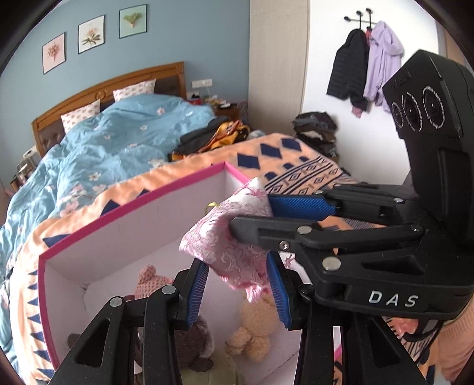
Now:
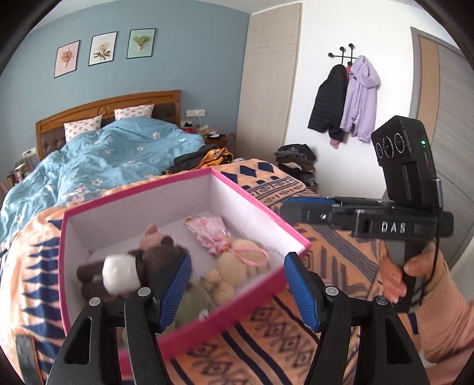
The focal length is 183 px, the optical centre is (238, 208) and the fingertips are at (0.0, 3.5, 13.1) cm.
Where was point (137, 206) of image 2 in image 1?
[132, 226]
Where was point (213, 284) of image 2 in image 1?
[243, 347]
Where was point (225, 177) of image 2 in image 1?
[242, 175]
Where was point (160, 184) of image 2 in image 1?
[160, 194]
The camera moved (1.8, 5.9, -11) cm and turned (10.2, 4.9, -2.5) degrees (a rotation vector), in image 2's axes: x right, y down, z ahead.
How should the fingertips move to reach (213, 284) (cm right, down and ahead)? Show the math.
In image 1: (243, 347)
Lens distortion: too large to triangulate
Depth by eye ≈ 23.5 cm
Right of the camera ≈ -3.5 cm
Down from the camera ≈ 10.4 cm
Offset = (right, down, depth) − fingertips = (-3.5, 10.4, 23.5) − (0.0, 3.5, 13.1) = (-3.5, 6.9, 10.4) cm
Would the fingertips close on that exact spot? no
